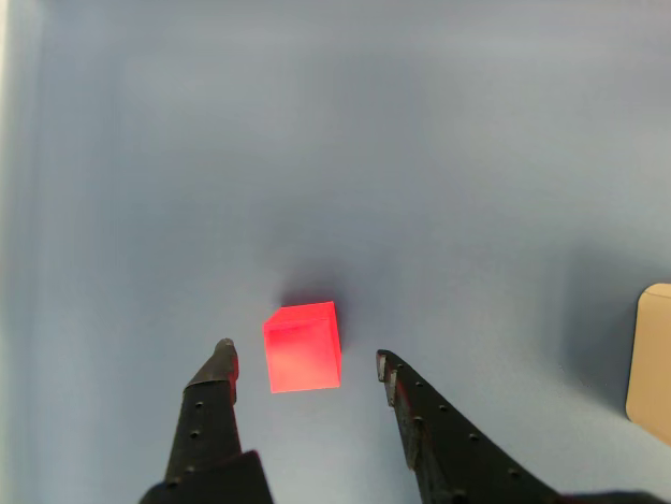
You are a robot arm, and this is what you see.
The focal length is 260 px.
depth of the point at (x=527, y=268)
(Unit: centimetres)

Approximately 17.4 cm.

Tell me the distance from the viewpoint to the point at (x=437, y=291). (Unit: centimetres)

Depth: 17.1 cm.

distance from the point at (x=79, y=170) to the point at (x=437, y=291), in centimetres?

They're about 23.5 cm apart.

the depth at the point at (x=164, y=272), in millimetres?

The point at (x=164, y=272) sits about 162 mm away.

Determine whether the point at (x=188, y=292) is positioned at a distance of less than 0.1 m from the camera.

No

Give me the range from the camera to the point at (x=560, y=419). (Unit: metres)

That's 0.178 m.

